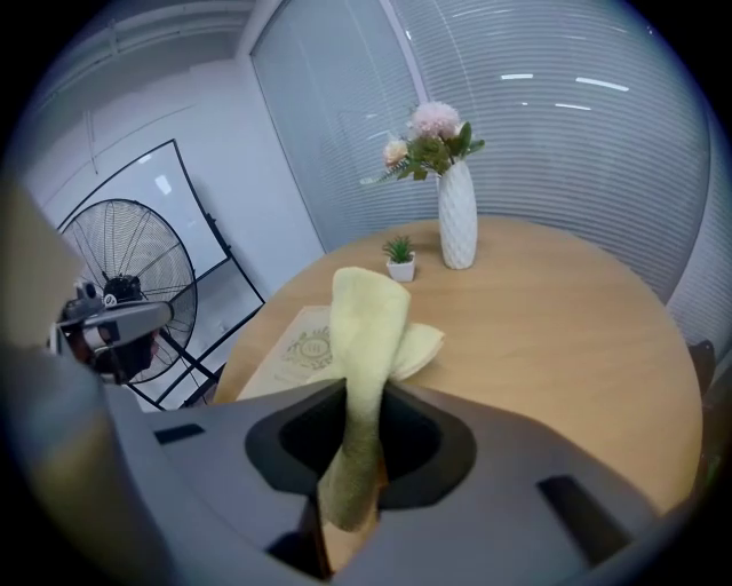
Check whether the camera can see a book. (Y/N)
Y
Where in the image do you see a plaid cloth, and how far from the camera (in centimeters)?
plaid cloth not found
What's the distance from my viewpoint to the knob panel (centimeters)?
can't see any knob panel
